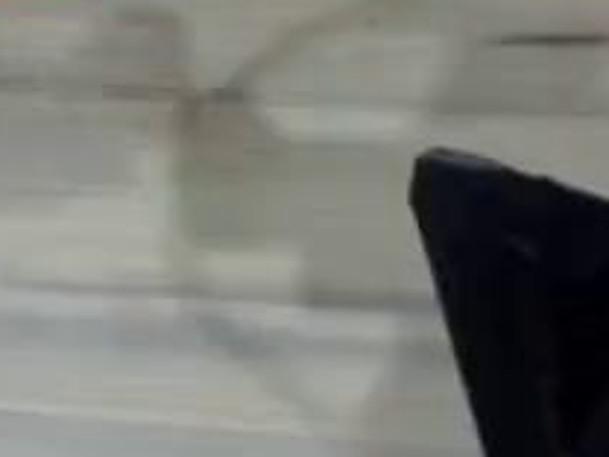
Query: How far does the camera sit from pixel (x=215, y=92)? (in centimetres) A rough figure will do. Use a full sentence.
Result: Looking through the camera, pixel (x=215, y=92) is about 47 cm away.
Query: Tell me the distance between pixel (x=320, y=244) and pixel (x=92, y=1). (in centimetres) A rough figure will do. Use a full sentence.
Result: The segment joining pixel (x=320, y=244) and pixel (x=92, y=1) has a length of 15 cm.
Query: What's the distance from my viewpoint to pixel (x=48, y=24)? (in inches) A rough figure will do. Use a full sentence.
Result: The camera is separated from pixel (x=48, y=24) by 18 in.
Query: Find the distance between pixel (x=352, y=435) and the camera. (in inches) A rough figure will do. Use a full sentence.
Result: The range from the camera to pixel (x=352, y=435) is 20 in.
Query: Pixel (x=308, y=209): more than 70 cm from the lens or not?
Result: no
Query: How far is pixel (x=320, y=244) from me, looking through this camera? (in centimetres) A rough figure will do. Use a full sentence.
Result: From the lens, pixel (x=320, y=244) is about 48 cm away.
